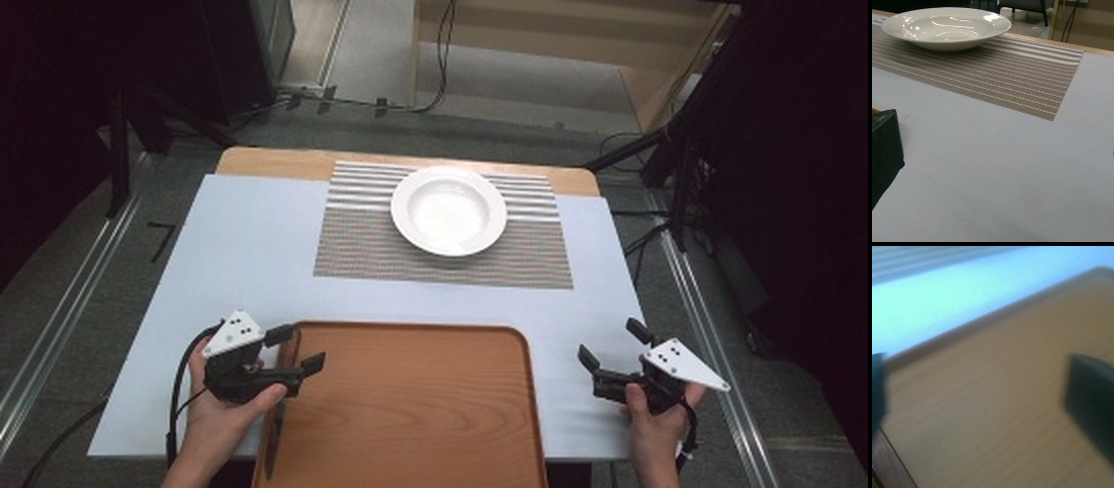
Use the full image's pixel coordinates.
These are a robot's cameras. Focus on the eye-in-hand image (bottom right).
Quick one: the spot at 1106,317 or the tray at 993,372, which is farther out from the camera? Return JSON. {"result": "spot at 1106,317"}
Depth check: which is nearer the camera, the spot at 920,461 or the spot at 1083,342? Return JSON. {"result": "spot at 920,461"}
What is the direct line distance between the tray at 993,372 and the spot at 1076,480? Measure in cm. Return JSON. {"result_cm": 8.8}
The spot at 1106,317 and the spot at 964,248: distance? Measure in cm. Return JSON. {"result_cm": 17.6}
